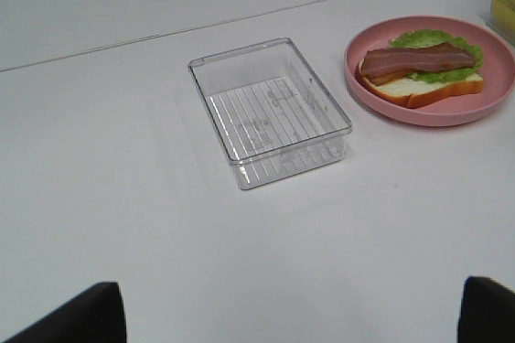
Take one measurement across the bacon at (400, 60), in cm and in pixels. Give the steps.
Actual span ≈ 13.4 cm
Edge pixels: (361, 65), (469, 53)
Span in pixels = sqrt((469 - 361)^2 + (65 - 53)^2) = 109 px
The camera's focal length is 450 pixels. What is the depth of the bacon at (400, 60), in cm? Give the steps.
Depth = focal length * actual span / span in pixels = 450 * 13.4 / 109 = 55.3 cm
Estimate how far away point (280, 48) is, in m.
0.573
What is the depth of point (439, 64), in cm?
55.4
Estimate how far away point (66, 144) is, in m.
0.533
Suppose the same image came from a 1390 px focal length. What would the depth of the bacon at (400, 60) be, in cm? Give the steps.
Depth = focal length * actual span / span in pixels = 1390 * 13.4 / 109 = 170.9 cm
